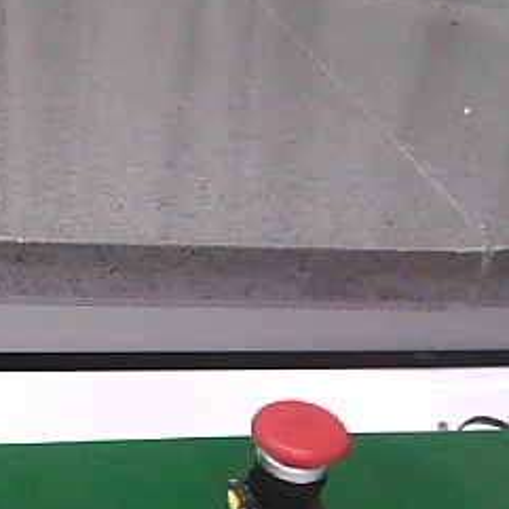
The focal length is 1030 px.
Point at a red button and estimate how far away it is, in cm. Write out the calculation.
Location: (298, 436)
Endpoints: (252, 434), (349, 434)
Span in the image = 349 - 252 = 97 px
Actual span ≈ 3.7 cm
Depth = focal length · actual span / span in the image = 1030 · 3.7 / 97 = 39.3 cm
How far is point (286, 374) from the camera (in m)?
0.688
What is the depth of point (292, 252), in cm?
63.4
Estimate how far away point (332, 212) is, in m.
0.678
